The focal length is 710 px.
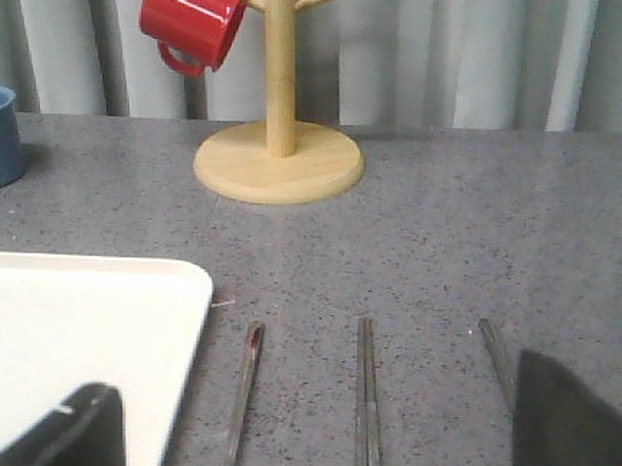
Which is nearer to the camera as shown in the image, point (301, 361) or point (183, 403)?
point (183, 403)

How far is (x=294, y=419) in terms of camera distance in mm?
374

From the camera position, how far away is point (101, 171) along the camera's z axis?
614 mm

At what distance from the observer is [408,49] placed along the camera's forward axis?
0.682 meters

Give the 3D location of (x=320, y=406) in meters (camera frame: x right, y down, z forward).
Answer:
(0.005, 0.093, 0.382)

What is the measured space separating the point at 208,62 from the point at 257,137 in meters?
0.102

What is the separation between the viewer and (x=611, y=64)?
0.687 metres

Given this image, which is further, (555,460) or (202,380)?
(202,380)

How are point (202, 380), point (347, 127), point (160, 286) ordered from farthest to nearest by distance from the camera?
1. point (347, 127)
2. point (160, 286)
3. point (202, 380)

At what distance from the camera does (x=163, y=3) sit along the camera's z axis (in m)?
0.541

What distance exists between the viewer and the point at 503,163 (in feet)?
2.092

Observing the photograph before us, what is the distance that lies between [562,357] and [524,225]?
0.502 feet

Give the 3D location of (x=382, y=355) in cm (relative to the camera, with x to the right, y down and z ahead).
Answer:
(4.2, 7.2, 41.7)

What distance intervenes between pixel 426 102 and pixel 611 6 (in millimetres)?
186

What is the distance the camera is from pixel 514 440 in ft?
0.386

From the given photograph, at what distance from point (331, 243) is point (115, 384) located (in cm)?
19.3

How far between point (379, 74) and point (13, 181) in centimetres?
34.8

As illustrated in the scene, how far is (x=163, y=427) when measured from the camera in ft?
1.150

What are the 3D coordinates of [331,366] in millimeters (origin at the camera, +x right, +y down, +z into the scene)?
(12, 77, 409)

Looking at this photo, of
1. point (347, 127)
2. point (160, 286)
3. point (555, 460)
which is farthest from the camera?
point (347, 127)

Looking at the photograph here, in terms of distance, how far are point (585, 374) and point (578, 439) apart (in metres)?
0.340

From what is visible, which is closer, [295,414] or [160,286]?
[295,414]

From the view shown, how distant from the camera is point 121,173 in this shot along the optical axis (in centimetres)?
61.2
